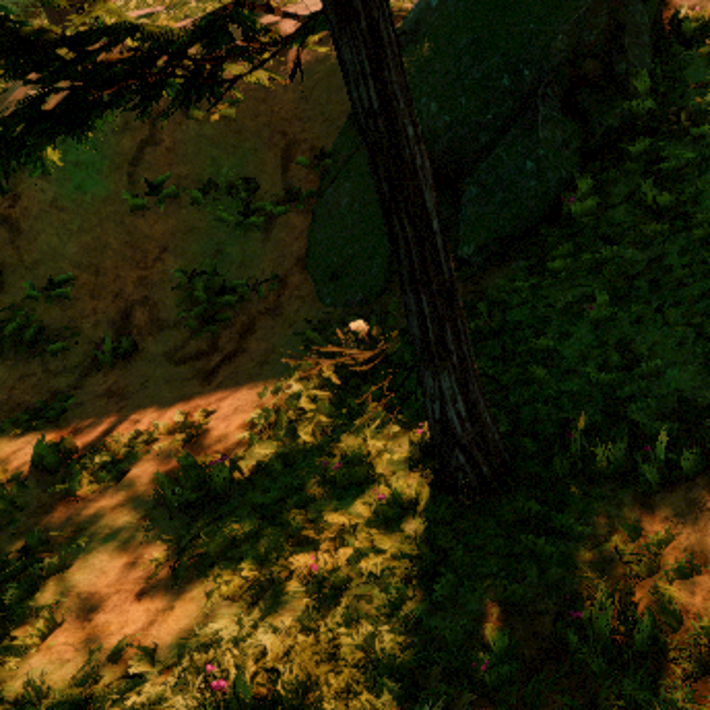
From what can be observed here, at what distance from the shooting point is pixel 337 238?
30.8ft

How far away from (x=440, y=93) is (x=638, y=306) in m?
3.87

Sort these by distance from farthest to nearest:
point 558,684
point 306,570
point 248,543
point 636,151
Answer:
point 636,151 > point 248,543 > point 306,570 > point 558,684

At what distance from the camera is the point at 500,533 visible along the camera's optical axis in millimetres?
5160

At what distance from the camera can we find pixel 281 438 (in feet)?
23.9

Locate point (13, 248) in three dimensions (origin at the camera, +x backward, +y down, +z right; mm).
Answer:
(-10855, -1656, -5100)

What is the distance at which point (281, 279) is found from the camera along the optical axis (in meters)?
9.80

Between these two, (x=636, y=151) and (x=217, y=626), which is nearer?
(x=217, y=626)

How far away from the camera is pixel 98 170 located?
10892mm

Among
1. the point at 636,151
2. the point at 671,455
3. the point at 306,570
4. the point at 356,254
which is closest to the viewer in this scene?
the point at 671,455

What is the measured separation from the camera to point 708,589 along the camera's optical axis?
4.05 meters

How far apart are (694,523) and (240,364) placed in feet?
20.1

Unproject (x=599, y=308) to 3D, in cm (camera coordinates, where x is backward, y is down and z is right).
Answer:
(-657, -49, 257)

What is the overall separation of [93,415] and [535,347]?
18.7 ft

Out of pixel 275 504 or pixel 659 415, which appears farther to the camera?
pixel 275 504

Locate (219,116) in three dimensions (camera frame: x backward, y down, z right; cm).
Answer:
(-1079, -383, -208)

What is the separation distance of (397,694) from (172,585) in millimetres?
2313

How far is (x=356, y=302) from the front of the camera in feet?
29.2

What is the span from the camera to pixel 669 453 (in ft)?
16.6

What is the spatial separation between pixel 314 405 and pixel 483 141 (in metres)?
3.86

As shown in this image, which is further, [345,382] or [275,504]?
[345,382]

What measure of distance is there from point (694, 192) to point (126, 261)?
8.19m

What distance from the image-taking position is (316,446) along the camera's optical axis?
6.98 meters
